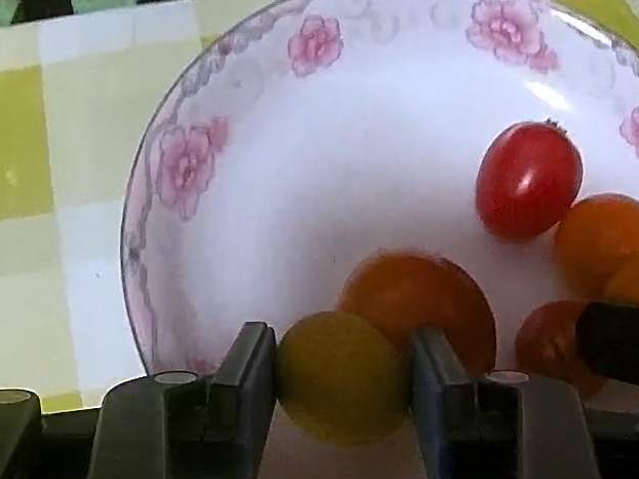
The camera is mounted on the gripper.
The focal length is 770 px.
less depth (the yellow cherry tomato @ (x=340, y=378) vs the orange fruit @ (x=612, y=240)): the yellow cherry tomato
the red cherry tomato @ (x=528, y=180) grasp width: 3.6 centimetres
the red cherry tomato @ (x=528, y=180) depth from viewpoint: 21.6 centimetres
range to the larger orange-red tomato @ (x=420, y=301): 17.3 centimetres
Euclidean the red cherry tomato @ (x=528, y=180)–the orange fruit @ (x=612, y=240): 3.0 centimetres
